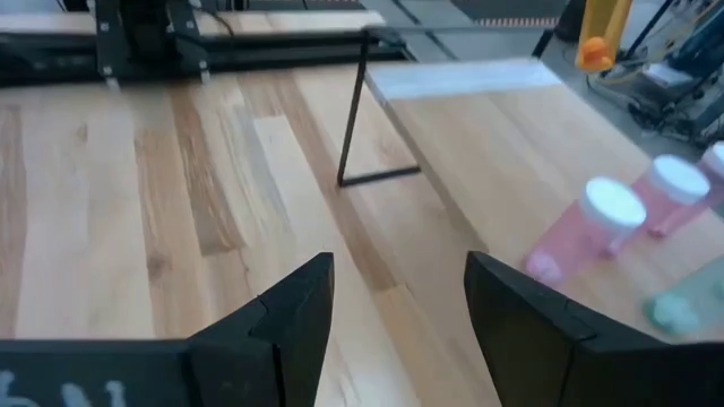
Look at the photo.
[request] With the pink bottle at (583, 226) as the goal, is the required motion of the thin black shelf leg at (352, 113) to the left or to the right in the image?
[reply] right
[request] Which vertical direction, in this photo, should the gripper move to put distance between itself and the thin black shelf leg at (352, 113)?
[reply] down
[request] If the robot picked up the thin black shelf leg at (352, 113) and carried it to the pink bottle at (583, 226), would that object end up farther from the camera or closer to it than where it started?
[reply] closer
